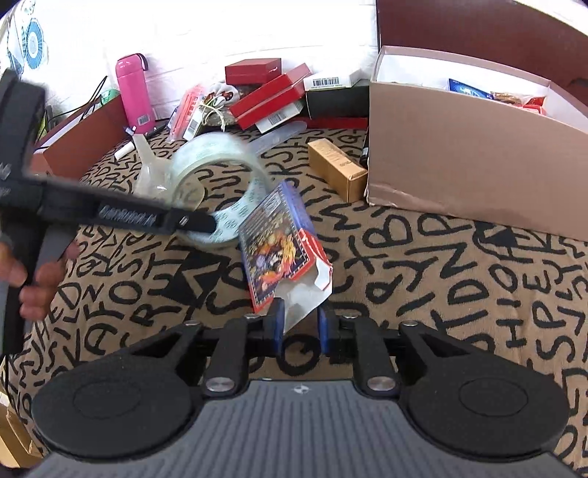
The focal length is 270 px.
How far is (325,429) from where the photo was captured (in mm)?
43

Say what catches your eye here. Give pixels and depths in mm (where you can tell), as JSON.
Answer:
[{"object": "brown cardboard container", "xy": [462, 154], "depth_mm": 182}, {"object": "colourful card box", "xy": [279, 246]}, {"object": "letter-printed cloth", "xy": [459, 279], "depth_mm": 186}]

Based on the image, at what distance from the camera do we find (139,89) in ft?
1.51

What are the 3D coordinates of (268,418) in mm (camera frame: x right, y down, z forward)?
(-7, 35, 46)

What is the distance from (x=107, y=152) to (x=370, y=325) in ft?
2.12

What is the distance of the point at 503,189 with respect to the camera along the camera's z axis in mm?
188

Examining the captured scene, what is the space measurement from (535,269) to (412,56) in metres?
0.35

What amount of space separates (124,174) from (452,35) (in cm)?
57.7

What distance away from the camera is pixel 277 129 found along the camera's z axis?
380 mm

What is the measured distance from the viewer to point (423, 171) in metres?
0.21

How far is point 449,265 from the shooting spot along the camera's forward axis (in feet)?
0.64

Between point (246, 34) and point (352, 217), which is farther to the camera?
point (246, 34)

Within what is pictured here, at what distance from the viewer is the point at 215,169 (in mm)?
335

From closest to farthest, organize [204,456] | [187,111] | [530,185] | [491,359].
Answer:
[204,456], [491,359], [530,185], [187,111]

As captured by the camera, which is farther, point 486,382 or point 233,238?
point 233,238

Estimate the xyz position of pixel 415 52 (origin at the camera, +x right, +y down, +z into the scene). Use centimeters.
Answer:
(17.4, -29.1, 32.1)

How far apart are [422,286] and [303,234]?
0.10 m

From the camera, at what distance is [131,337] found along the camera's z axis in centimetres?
18.0
